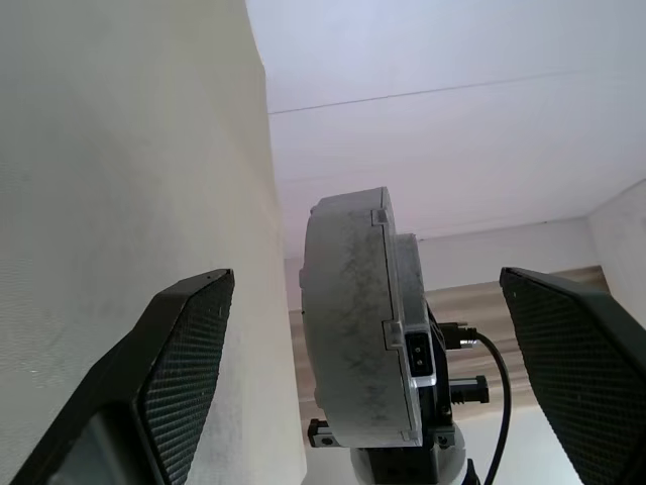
pixel [319, 245] distance from lens: 11 centimeters
Distance (pixel [415, 272], pixel [314, 357]): 4 centimeters
pixel [177, 369] vs the housing at [353, 314] closest: pixel [177, 369]
nearest pick (pixel [559, 375], pixel [314, 357]): pixel [559, 375]
pixel [191, 281] z-depth: 10 centimeters
viewer distance to pixel [415, 272]: 12 centimeters
